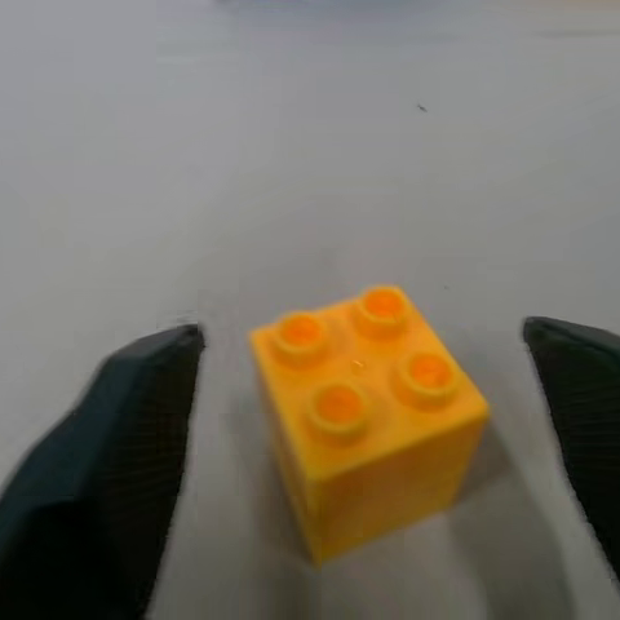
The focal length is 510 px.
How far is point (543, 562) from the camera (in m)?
0.095
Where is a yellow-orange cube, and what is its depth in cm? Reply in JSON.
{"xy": [377, 416], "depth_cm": 8.5}
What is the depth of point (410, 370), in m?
0.088
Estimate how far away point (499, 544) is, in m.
0.098
